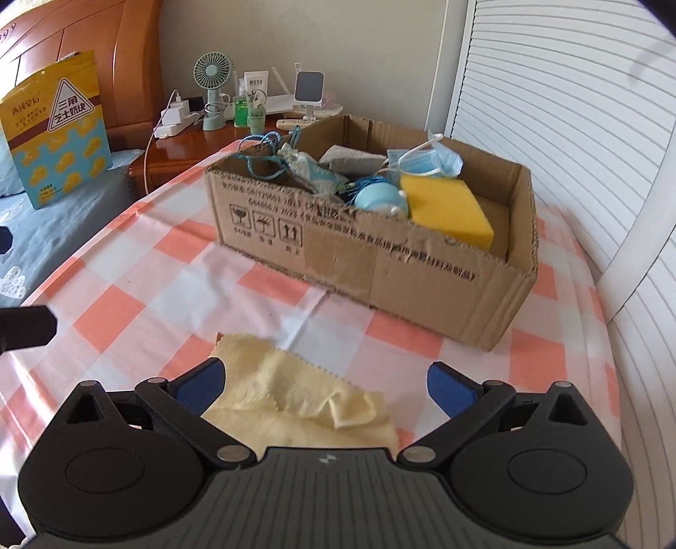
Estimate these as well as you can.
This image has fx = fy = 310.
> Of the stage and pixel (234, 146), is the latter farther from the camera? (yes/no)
Not found.
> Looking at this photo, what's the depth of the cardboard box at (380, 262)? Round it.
Around 0.20 m.
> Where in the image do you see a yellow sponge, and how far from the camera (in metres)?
(444, 207), 0.25 m
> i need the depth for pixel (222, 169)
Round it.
Around 0.24 m.
